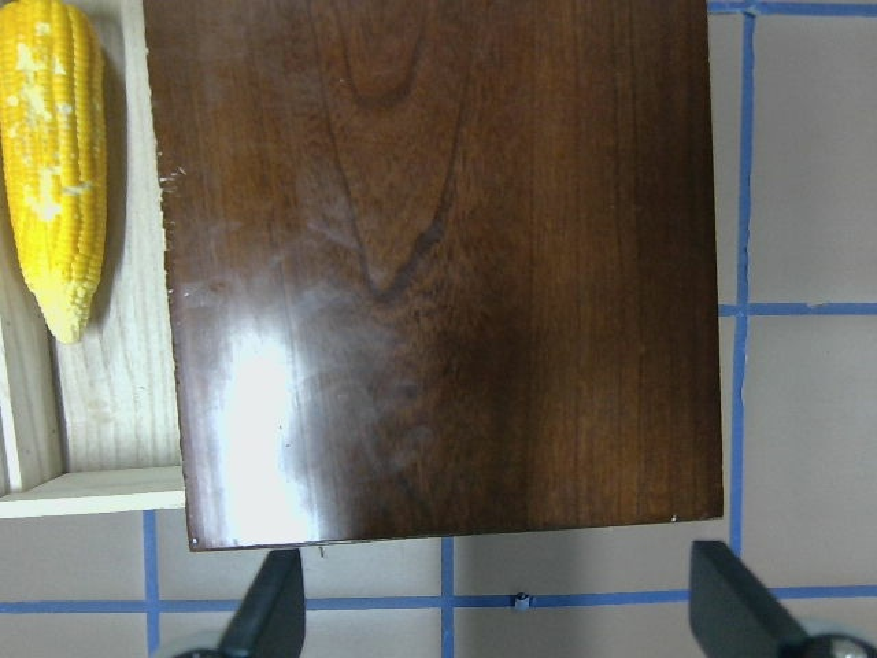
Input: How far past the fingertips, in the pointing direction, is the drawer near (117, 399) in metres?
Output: 0.230 meters.
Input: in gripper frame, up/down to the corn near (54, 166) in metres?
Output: 0.123 meters up.
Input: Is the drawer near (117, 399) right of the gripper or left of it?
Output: Left.
